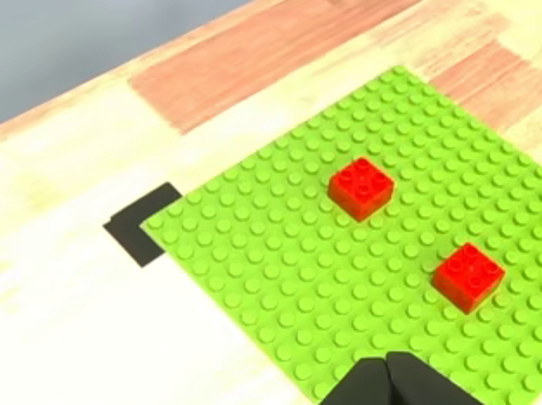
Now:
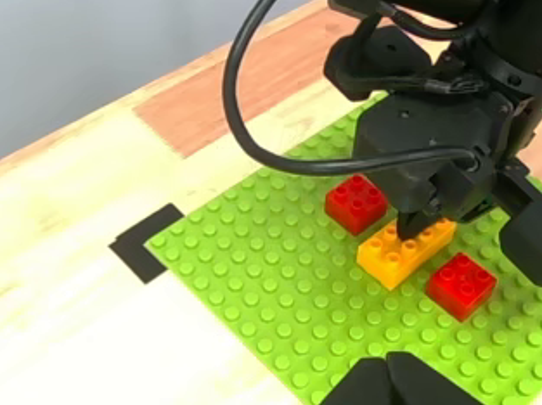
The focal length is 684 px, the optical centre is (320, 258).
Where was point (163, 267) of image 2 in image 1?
[160, 250]
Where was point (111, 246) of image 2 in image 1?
[106, 226]
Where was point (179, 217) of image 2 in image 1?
[177, 197]
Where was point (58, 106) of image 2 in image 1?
[40, 69]
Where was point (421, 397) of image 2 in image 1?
on the gripper
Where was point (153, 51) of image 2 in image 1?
[140, 14]
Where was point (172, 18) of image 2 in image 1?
out of view
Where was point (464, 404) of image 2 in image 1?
on the gripper
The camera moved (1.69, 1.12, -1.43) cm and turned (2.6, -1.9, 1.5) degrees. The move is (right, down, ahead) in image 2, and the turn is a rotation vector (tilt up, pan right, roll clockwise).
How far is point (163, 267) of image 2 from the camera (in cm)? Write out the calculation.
Same point in image 1: (160, 250)
Lens distortion: small
Corrected for the turn = (160, 250) rotated by (-2.6, 1.9, -1.5) degrees = (184, 285)
Parallax in x = 184 - 163 = 21 px
Pixels from centre = 184 - 320 = -136 px
Depth = (focal length × move right - pixels from centre × move ahead) / parallax = (684 × 1.69 - (-136) × (-1.43)) / 21 = (1155.96 - 194.48) / 21 = 961.48 / 21 = 45.8 cm
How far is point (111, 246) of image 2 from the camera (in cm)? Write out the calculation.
Same point in image 1: (106, 226)
Lens distortion: small
Corrected for the turn = (106, 226) rotated by (-2.6, 1.9, -1.5) degrees = (130, 262)
Parallax in x = 130 - 111 = 19 px
Pixels from centre = 130 - 320 = -190 px
Depth = (focal length × move right - pixels from centre × move ahead) / parallax = (684 × 1.69 - (-190) × (-1.43)) / 19 = (1155.96 - 271.7) / 19 = 884.26 / 19 = 46.5 cm
